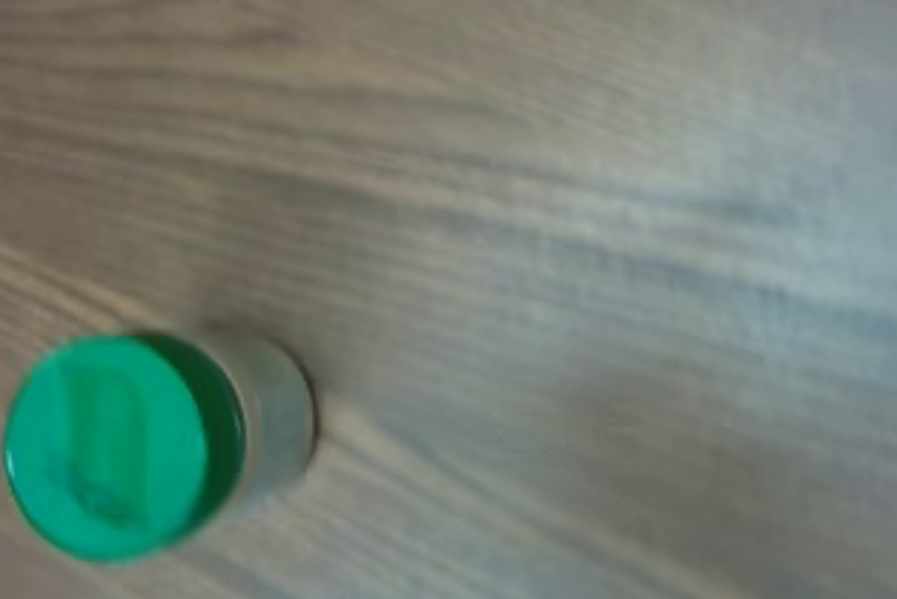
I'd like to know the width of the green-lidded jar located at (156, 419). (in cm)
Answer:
About 6.0 cm
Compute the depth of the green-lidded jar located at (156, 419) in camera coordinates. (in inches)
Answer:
About 10.2 in
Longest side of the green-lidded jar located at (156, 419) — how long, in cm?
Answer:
About 9.7 cm
